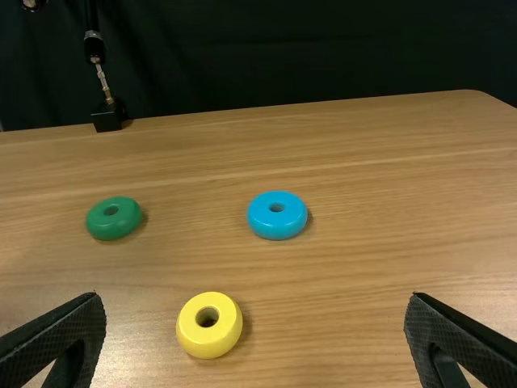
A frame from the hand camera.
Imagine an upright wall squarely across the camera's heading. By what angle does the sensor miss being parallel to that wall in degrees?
37 deg
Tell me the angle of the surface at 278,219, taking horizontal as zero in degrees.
5 deg
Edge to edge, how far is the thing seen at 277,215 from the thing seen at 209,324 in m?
0.082 m
